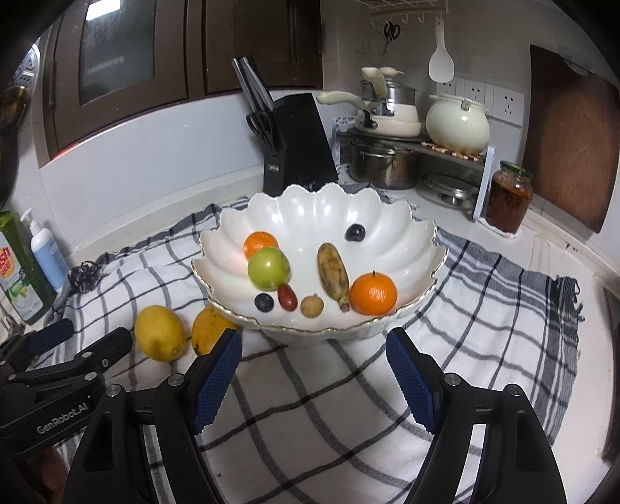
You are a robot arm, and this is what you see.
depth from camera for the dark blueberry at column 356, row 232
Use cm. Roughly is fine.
34
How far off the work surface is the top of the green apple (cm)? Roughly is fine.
5
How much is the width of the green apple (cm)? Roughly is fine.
5
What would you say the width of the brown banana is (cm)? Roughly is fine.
3
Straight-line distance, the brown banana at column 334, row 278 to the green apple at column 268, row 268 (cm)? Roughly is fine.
7
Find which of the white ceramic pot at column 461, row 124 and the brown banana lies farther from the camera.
white ceramic pot
